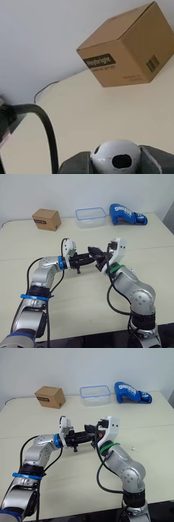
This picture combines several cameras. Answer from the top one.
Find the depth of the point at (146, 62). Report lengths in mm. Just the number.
537
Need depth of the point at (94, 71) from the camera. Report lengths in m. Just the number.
0.618
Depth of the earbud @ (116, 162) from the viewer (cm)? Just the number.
9.3
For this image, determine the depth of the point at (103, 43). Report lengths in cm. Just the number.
54.5
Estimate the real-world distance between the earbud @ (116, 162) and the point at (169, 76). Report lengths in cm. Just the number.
44.1
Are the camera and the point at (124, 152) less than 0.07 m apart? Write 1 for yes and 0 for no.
0
